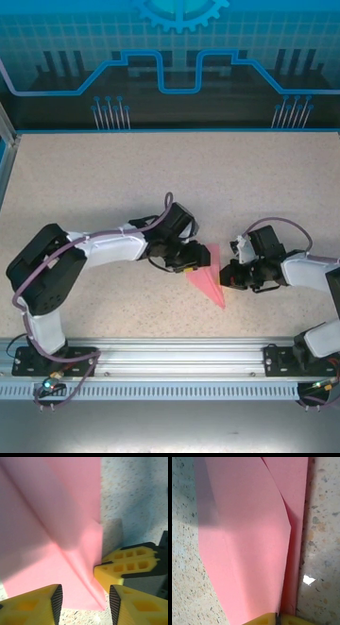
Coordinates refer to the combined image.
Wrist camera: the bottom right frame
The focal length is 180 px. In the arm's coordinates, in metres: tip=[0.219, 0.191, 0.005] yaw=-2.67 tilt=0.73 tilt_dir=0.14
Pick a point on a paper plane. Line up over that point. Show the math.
Paper plane: pixel (248, 536)
Where the gripper would land: (281, 621)
Offset right in the picture ~ -0.020 m
Offset up in the picture ~ 0.044 m
Picture right, in the arm's axes = (cos(yaw), sin(yaw)) = (cos(-2.67), sin(-2.67)) = (-0.891, -0.454)
Picture up, in the arm's axes = (-sin(yaw), cos(yaw)) = (0.454, -0.891)
Move = offset right * picture right + offset up * picture up = -0.020 * (-0.891, -0.454) + 0.044 * (0.454, -0.891) = (0.038, -0.030) m
Goal = tip + move = (0.219, 0.191) + (0.038, -0.030) = (0.257, 0.161) m
Distance to move = sqrt(0.038**2 + (-0.030)**2) = 0.048 m
Already lined up (within 0.02 m)? 0.048 >= 0.02, so no
